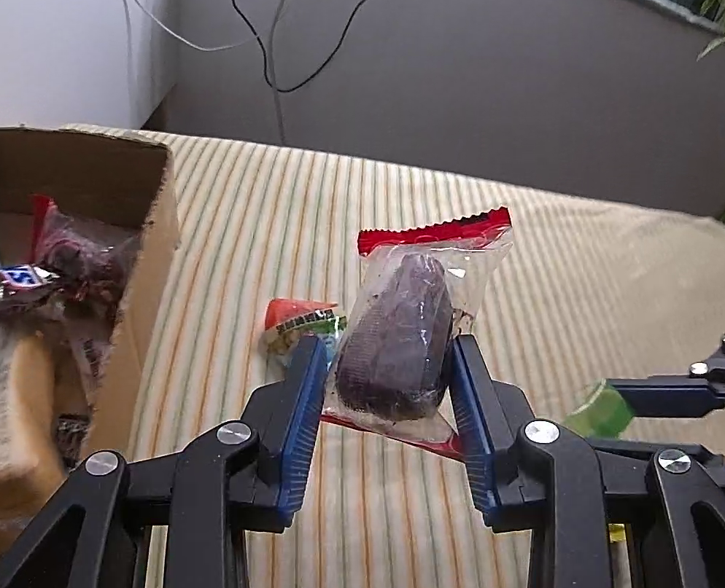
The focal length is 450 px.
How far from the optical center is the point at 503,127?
25.78 inches

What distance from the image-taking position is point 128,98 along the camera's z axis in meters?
0.455

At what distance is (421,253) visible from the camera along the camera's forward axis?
128mm

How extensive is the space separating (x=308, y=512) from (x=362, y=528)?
0.023 meters

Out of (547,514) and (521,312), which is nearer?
(547,514)

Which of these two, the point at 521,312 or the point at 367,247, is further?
the point at 521,312

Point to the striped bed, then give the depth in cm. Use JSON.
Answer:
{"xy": [579, 274], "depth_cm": 29.8}

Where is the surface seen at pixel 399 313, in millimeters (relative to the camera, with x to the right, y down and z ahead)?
(10, 5, 117)

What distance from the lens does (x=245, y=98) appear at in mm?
618

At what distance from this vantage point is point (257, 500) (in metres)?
0.072

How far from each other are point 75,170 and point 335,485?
216 mm

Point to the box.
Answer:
(133, 259)

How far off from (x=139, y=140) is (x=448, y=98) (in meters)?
0.532

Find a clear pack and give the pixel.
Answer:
(408, 323)

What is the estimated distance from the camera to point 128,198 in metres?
0.227

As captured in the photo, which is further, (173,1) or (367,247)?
(173,1)

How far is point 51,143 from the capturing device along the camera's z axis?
19.9 centimetres

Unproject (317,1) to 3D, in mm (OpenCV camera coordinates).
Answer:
(-66, -389, 506)

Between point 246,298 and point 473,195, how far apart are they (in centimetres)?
19.1

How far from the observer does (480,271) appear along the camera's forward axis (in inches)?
4.99
